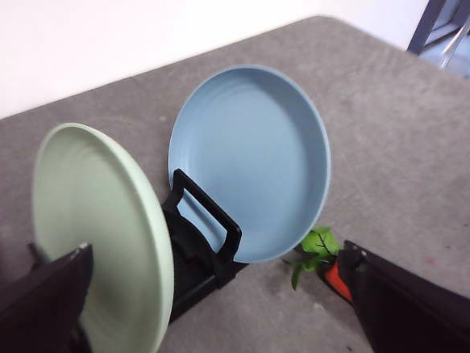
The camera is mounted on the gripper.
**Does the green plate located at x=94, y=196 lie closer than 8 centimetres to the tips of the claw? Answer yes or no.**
no

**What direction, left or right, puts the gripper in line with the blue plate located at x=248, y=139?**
right

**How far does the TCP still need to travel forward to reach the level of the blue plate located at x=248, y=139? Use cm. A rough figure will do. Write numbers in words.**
twenty-seven centimetres

